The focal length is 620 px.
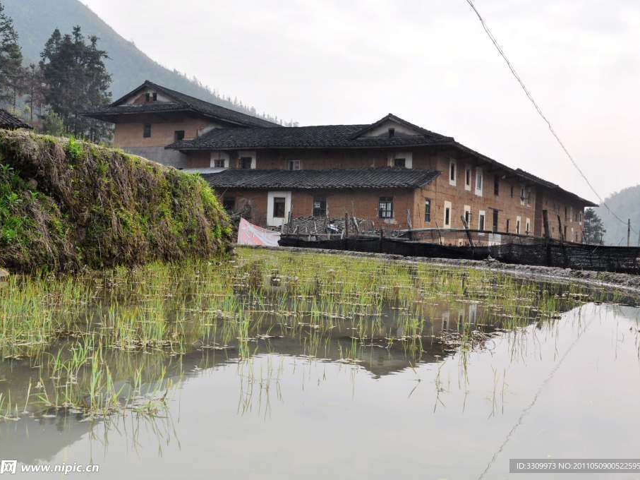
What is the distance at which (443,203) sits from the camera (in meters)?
37.0

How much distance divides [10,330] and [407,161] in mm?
33219

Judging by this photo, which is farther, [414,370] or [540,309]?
[540,309]

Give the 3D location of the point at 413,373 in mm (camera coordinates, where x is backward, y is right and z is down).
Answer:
(-4694, 708, 1010)

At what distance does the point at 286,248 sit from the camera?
1040 inches

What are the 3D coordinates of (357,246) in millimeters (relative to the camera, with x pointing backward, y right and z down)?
(-25055, 1508, 270)

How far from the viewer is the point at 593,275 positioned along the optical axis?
1573 cm

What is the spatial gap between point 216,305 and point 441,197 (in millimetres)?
30250

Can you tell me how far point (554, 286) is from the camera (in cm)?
1349

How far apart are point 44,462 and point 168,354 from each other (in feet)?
6.99

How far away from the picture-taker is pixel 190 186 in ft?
55.7

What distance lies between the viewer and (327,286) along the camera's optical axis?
11.0 m

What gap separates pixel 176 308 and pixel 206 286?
94.8 inches

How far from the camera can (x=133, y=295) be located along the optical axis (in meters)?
8.42

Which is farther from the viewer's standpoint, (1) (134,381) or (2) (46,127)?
(2) (46,127)

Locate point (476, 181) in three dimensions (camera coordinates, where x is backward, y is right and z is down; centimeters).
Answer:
(-4121, 1037, -385)

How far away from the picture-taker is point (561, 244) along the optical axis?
688 inches

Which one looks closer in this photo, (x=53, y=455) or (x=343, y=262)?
(x=53, y=455)

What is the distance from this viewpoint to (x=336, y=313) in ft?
25.2

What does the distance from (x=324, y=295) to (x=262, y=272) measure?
4.06 m

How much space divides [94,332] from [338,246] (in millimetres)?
20535

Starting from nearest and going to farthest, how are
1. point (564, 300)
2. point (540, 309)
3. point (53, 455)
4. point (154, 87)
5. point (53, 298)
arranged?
point (53, 455)
point (53, 298)
point (540, 309)
point (564, 300)
point (154, 87)

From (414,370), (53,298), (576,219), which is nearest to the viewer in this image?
(414,370)
